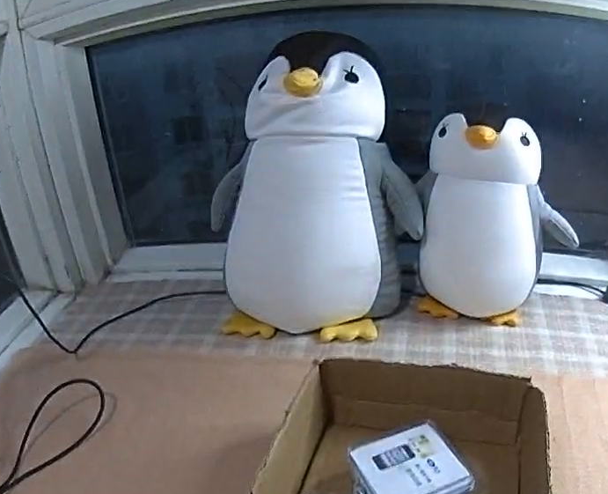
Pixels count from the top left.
Operator: Let me know the depth of the spot at (485, 55).
a. 78 cm
b. 54 cm
c. 114 cm
Robot: b
Operator: For the log: distance between the spot at (485, 55) and the spot at (604, 473)?
a. 65 cm
b. 28 cm
c. 43 cm
d. 19 cm
Robot: c
Operator: How far away from the viewer does the spot at (572, 271) sit?
a. 59 cm
b. 90 cm
Robot: a
Operator: Is the spot at (121, 372) nearer the camera than the spot at (578, 437), or is it the reverse?
a. the spot at (121, 372)
b. the spot at (578, 437)
Robot: b
Operator: does the camera sit more than 30 cm from the spot at (80, 236)
a. Yes
b. No
Robot: a
Operator: Depth to the spot at (604, 473), please.
a. 34 cm
b. 62 cm
Robot: a
